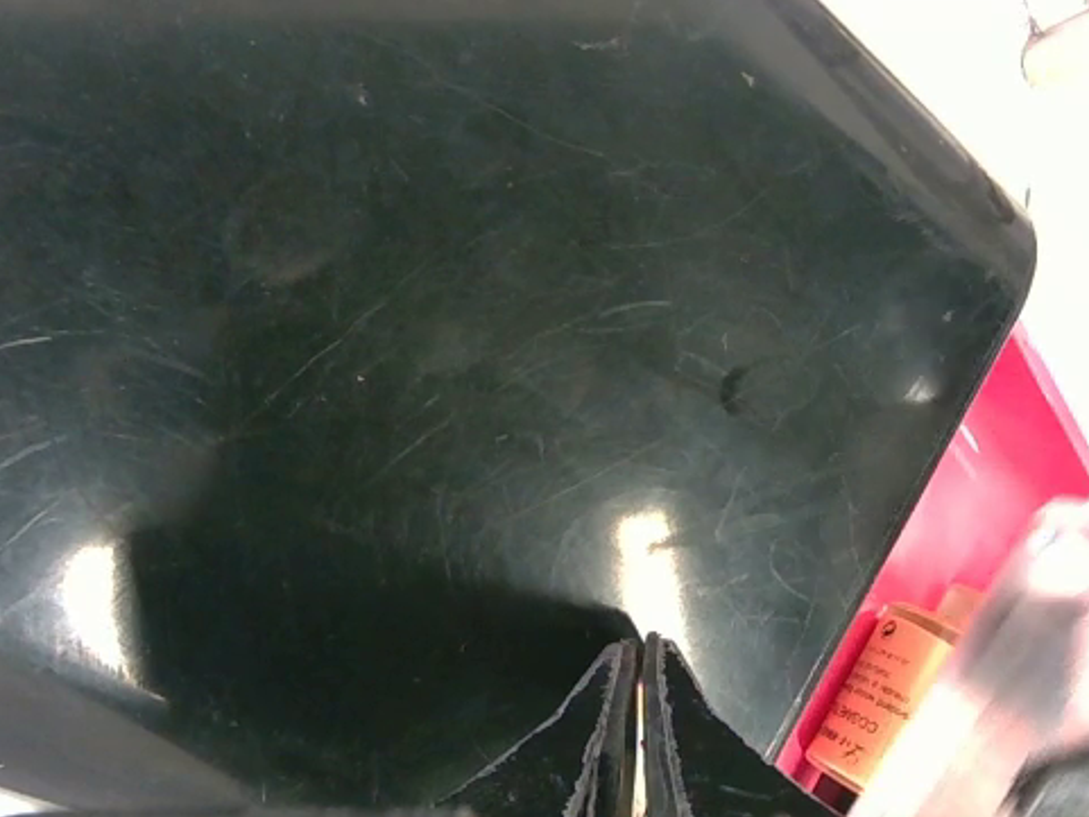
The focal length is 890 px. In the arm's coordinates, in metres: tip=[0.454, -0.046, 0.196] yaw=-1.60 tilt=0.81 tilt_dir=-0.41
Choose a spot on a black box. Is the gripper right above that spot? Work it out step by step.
Black box: at (404, 338)
Spot straight below the gripper: (631, 653)
Offset right in the picture: about -0.035 m
Offset up in the picture: about 0.052 m
Picture right, in the arm's axes = (cos(yaw), sin(yaw)) = (cos(-1.60), sin(-1.60)) = (-0.029, -1.000)
Picture up, in the arm's axes = (-sin(yaw), cos(yaw)) = (1.000, -0.029)
Move = offset right * picture right + offset up * picture up = -0.035 * (-0.029, -1.000) + 0.052 * (1.000, -0.029) = (0.053, 0.033) m
Goal = tip + move = (0.454, -0.046) + (0.053, 0.033) = (0.507, -0.013) m
Distance to move = sqrt(0.053^2 + 0.033^2) = 0.062 m
Lined up (within 0.02 m)? 0.062 >= 0.02, so no
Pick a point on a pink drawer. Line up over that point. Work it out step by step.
Pink drawer: at (970, 483)
Spot straight below the gripper: (631, 653)
Offset right in the picture: about 0.141 m
Offset up in the picture: about 0.019 m
Picture right, in the arm's axes = (cos(yaw), sin(yaw)) = (cos(-1.60), sin(-1.60)) = (-0.029, -1.000)
Picture up, in the arm's axes = (-sin(yaw), cos(yaw)) = (1.000, -0.029)
Move = offset right * picture right + offset up * picture up = 0.141 * (-0.029, -1.000) + 0.019 * (1.000, -0.029) = (0.015, -0.142) m
Goal = tip + move = (0.454, -0.046) + (0.015, -0.142) = (0.469, -0.188) m
Distance to move = sqrt(0.015^2 + (-0.142)^2) = 0.143 m
Lined up already (within 0.02 m)? 0.143 >= 0.02, so no
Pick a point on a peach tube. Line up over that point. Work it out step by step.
Peach tube: at (895, 693)
Spot straight below the gripper: (631, 653)
Offset right in the picture: about 0.100 m
Offset up in the picture: about -0.036 m
Picture right, in the arm's axes = (cos(yaw), sin(yaw)) = (cos(-1.60), sin(-1.60)) = (-0.029, -1.000)
Picture up, in the arm's axes = (-sin(yaw), cos(yaw)) = (1.000, -0.029)
Move = offset right * picture right + offset up * picture up = 0.100 * (-0.029, -1.000) + (-0.036) * (1.000, -0.029) = (-0.039, -0.099) m
Goal = tip + move = (0.454, -0.046) + (-0.039, -0.099) = (0.415, -0.145) m
Distance to move = sqrt((-0.039)^2 + (-0.099)^2) = 0.106 m
Lined up already (within 0.02 m)? 0.106 >= 0.02, so no
